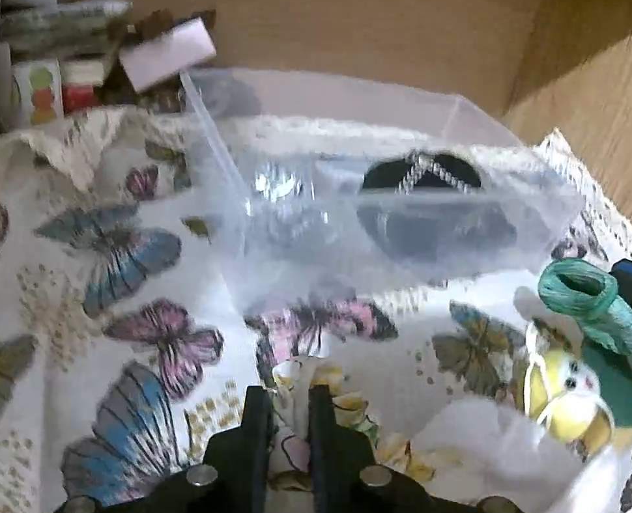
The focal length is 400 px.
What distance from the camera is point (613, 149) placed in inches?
14.59

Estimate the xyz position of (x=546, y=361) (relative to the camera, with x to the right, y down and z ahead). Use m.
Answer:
(0.116, 0.049, 0.171)

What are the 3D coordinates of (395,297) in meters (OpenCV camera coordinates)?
(0.046, 0.023, 0.226)

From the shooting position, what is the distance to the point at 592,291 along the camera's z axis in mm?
160

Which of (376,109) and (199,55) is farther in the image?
(376,109)

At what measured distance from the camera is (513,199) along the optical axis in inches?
8.25

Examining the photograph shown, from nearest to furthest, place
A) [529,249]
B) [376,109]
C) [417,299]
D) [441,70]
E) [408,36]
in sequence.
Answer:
[417,299]
[529,249]
[376,109]
[408,36]
[441,70]

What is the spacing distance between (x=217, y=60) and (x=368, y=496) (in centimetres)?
39.1

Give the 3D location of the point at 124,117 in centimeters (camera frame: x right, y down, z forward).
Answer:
(-12.5, -9.5, 23.3)

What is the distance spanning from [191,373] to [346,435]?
0.291ft

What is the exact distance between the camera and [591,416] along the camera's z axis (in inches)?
5.96

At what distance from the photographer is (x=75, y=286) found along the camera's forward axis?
0.177 m

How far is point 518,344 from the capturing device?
222 mm

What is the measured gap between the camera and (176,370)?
15.7 cm

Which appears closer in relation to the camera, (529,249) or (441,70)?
(529,249)

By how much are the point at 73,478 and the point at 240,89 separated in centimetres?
25.5

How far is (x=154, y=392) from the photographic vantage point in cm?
14.5

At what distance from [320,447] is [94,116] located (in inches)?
9.69

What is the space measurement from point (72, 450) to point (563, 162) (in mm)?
556

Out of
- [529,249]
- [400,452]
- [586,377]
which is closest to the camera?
[400,452]

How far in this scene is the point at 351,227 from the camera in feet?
0.574

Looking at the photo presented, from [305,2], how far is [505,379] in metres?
0.373

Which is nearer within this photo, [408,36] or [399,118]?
[399,118]
